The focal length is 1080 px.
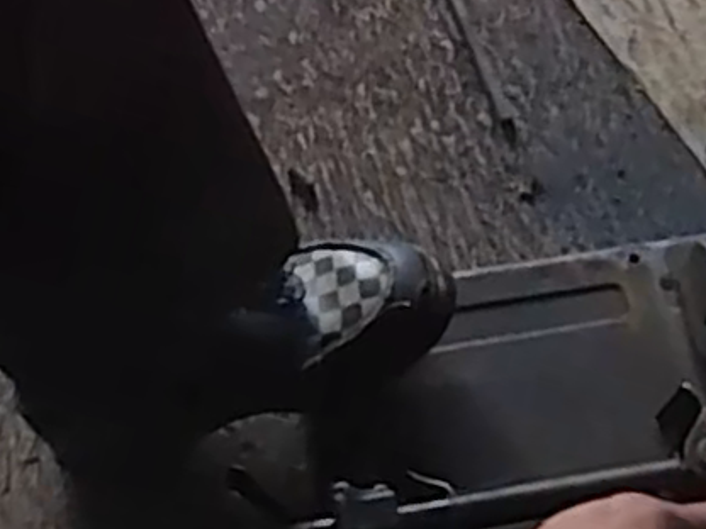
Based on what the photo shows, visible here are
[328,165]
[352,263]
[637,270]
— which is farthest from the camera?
[328,165]

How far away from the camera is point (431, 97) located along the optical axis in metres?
0.860

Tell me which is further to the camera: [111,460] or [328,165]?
[328,165]

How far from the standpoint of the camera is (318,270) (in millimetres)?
658

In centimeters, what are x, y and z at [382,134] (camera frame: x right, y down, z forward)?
(2.3, -10.2, 84.3)

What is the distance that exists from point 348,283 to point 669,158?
0.335 metres

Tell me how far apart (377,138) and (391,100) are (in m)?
0.037

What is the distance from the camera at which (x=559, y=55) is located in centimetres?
87.8

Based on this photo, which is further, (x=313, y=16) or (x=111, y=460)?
(x=313, y=16)

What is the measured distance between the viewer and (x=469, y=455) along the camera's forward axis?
0.679 m

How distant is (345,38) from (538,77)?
0.162m

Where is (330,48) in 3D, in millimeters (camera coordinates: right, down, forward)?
(-19, -178, 880)

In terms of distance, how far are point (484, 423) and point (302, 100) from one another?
0.318 m

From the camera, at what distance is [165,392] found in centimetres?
70.8

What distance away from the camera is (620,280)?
2.348 feet

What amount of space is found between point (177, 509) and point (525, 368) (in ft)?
0.791

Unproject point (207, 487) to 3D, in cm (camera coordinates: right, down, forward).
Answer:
(-9.3, 14.3, 70.3)

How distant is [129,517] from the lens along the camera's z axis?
2.315 feet

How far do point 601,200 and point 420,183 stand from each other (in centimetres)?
14.0

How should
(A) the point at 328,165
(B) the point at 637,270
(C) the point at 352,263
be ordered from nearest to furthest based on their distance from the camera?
1. (C) the point at 352,263
2. (B) the point at 637,270
3. (A) the point at 328,165

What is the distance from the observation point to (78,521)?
27.90 inches

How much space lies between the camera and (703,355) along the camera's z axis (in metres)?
0.676
